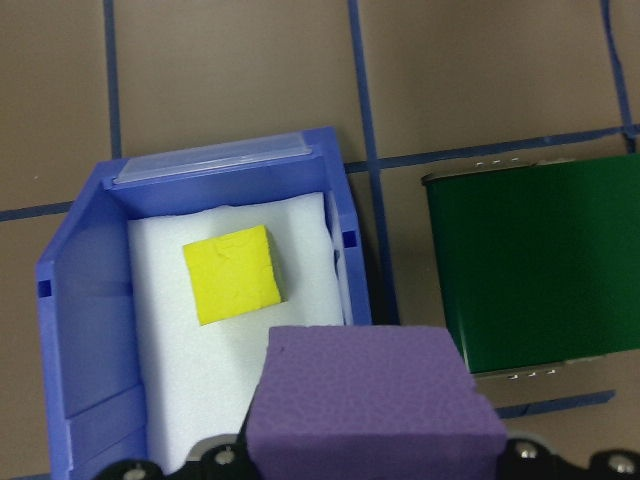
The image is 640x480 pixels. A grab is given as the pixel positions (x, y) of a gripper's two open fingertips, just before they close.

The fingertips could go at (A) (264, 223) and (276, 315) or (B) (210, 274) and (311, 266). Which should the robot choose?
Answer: A

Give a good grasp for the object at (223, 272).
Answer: [[189, 289], [291, 263]]

